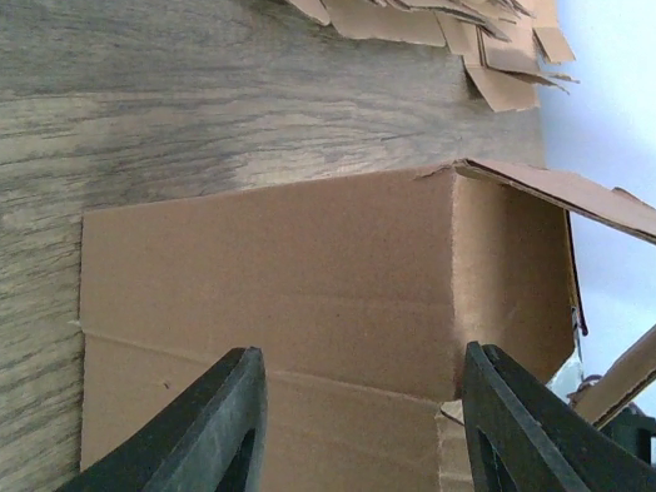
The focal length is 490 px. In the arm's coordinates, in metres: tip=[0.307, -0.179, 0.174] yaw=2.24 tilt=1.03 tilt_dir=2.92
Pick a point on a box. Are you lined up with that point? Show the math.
Box: pixel (363, 279)
Going straight down, the gripper lands at: (37, 319)
Offset right in the image ≈ 0.018 m
Offset up in the image ≈ 0.018 m
Image right, in the arm's axes = (cos(yaw), sin(yaw)) = (cos(2.24), sin(2.24)) = (-0.620, 0.784)
Image up, in the arm's axes = (-sin(yaw), cos(yaw)) = (-0.784, -0.620)
Move = offset right × image right + offset up × image up = 0.018 × (-0.620, 0.784) + 0.018 × (-0.784, -0.620) = (-0.025, 0.003) m
Target = tip + move = (0.307, -0.179) + (-0.025, 0.003) = (0.282, -0.176) m
Length of the move = √((-0.025)² + 0.003²) = 0.025 m
Lined up (within 0.02 m)? 0.025 ≥ 0.02, so no
